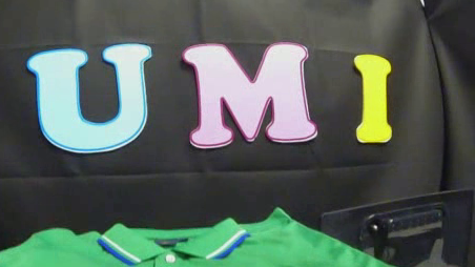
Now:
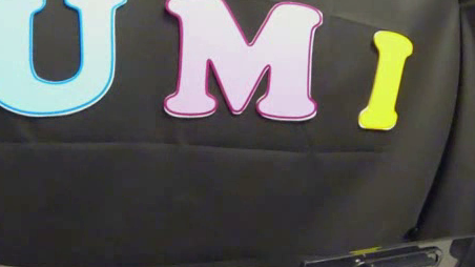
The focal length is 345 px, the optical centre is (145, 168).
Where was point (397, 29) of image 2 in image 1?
[373, 52]
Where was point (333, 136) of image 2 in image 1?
[337, 152]
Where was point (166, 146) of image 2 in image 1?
[195, 174]
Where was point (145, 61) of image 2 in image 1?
[171, 103]
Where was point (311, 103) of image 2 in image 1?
[312, 125]
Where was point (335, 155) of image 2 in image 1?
[342, 168]
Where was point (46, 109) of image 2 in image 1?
[93, 146]
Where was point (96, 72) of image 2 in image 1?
[132, 114]
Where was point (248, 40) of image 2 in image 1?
[251, 78]
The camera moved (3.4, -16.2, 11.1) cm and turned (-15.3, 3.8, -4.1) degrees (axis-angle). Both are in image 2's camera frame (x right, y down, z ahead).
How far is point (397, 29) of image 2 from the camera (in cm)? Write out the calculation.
Match in image 1: (373, 52)
Lens distortion: too large to triangulate
Depth: about 66.7 cm
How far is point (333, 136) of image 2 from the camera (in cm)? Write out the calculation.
Match in image 1: (337, 152)
Lens distortion: too large to triangulate
Depth: about 77.0 cm
